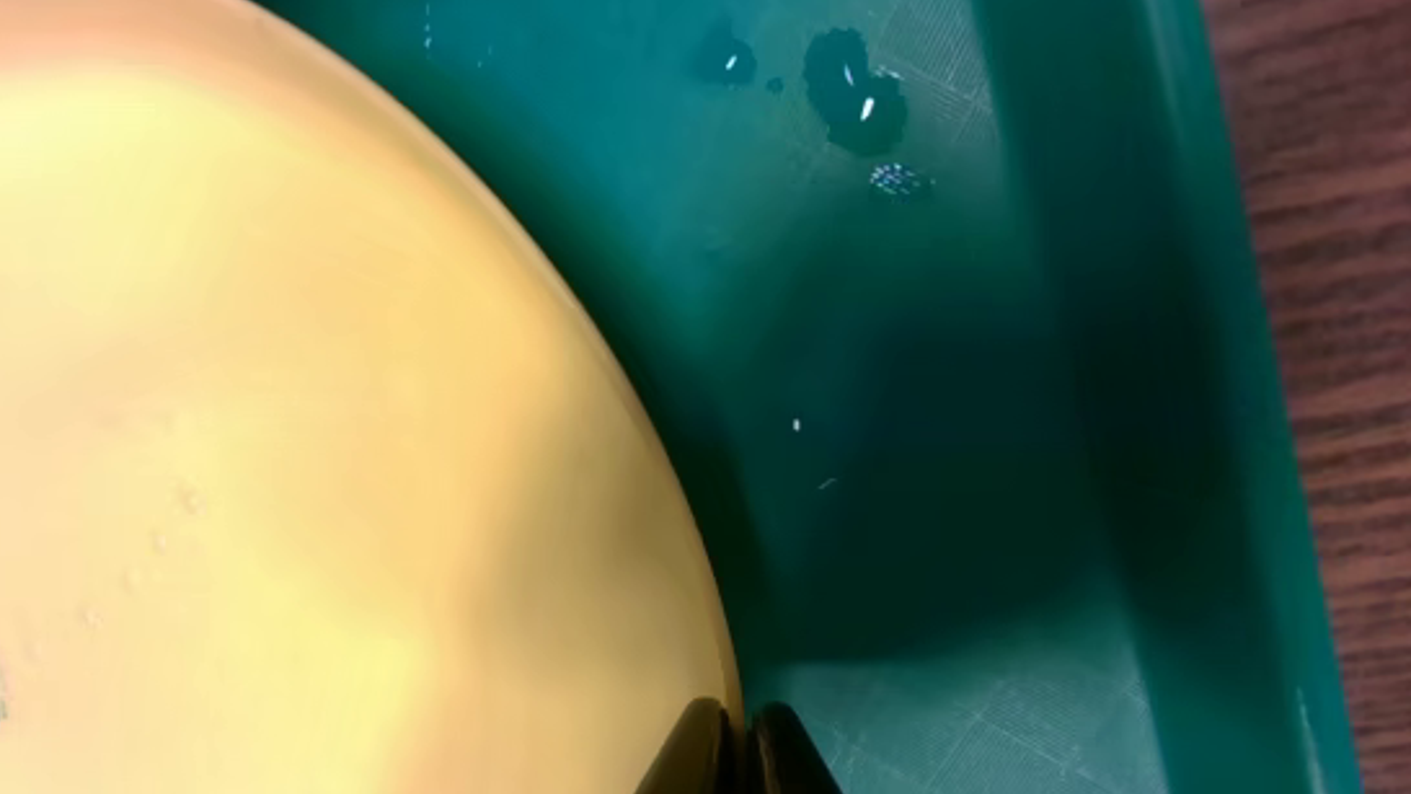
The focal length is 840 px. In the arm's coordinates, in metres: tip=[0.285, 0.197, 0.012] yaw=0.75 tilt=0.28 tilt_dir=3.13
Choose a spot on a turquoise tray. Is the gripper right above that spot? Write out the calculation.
Turquoise tray: at (918, 296)
Going straight down, the gripper lands at: (764, 670)
Error right in the picture ≈ 0.017 m
Error up in the picture ≈ 0.049 m
Picture right, in the arm's axes = (cos(yaw), sin(yaw)) = (cos(0.75), sin(0.75)) = (0.732, 0.682)
Picture up, in the arm's axes = (-sin(yaw), cos(yaw)) = (-0.682, 0.732)
Move = error right × picture right + error up × picture up = 0.017 × (0.732, 0.682) + 0.049 × (-0.682, 0.732) = (-0.021, 0.047) m
New position = tip + move = (0.285, 0.197) + (-0.021, 0.047) = (0.264, 0.244) m
Distance to move = √((-0.021)² + 0.047²) = 0.051 m
Lined up (within 0.02 m)? 0.051 ≥ 0.02, so no
